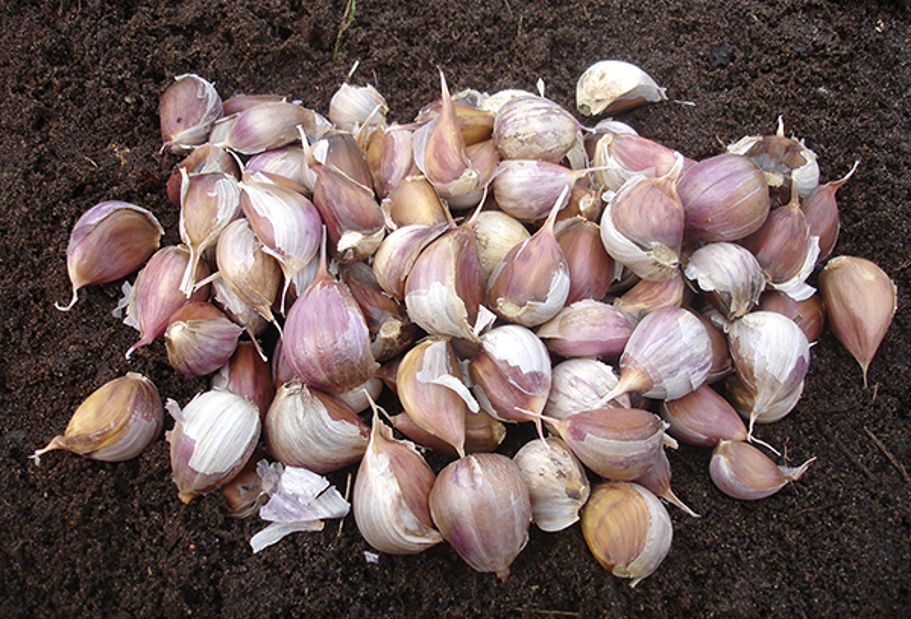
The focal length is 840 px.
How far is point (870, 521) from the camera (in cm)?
23.4
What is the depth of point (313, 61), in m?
0.309
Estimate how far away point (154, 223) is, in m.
0.262
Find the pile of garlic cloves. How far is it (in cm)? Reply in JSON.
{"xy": [472, 316], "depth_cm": 23.6}
